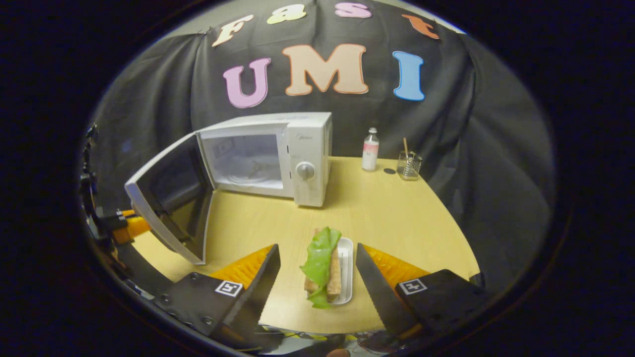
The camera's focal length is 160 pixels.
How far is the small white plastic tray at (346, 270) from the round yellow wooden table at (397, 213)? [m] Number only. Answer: 0.257
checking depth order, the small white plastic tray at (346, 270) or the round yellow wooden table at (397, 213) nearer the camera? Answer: small white plastic tray
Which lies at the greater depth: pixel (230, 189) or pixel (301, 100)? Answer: pixel (301, 100)
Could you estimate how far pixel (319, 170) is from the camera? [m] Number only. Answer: 0.377
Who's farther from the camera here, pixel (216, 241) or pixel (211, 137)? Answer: pixel (211, 137)
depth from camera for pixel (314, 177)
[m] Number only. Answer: 0.390
